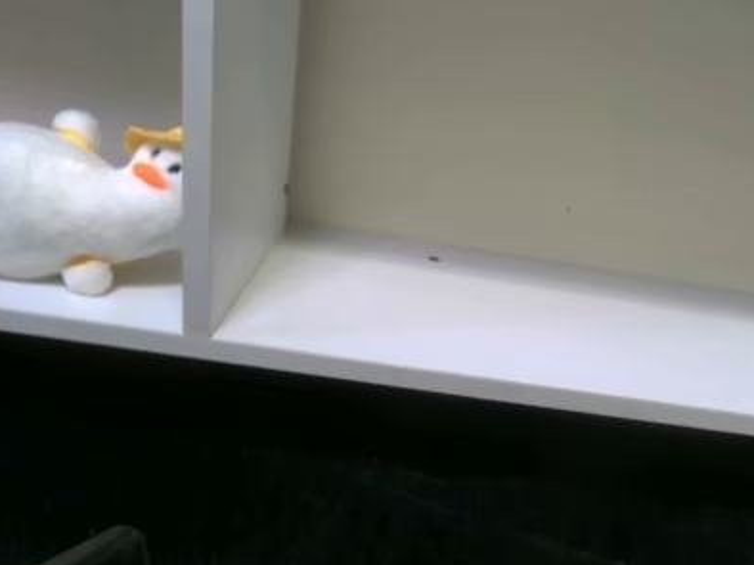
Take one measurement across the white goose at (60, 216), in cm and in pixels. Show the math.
Actual size ≈ 8.9 cm
Edge pixels: (51, 274), (78, 111)
Size in pixels = √((78 − 51)² + (274 − 111)²) = 165 px
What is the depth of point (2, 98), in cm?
42.3
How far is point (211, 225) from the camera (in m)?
0.286
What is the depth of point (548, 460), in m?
0.412
